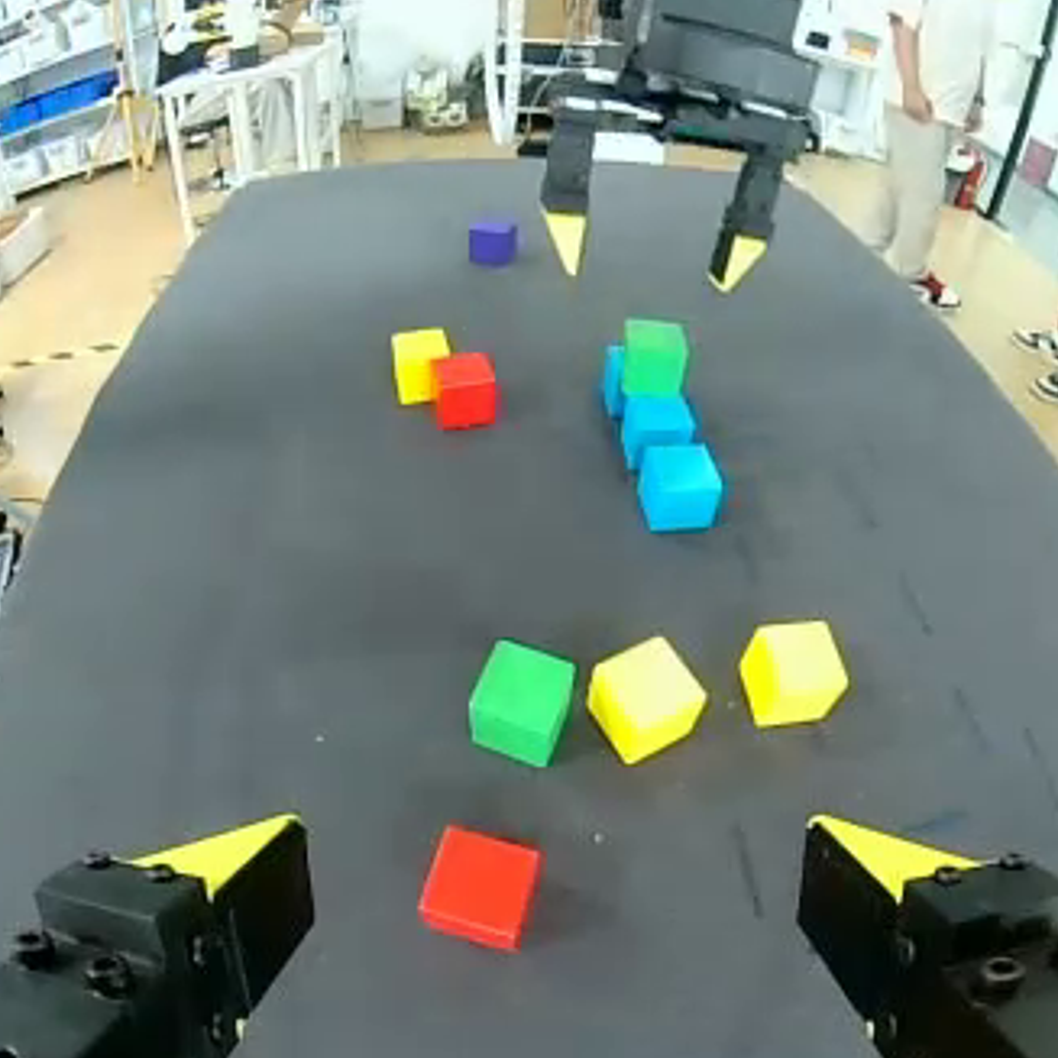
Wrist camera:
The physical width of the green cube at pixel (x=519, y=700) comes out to 0.03 m.
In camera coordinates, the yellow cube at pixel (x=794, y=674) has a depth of 0.25 m.
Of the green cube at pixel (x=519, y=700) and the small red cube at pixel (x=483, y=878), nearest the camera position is the small red cube.
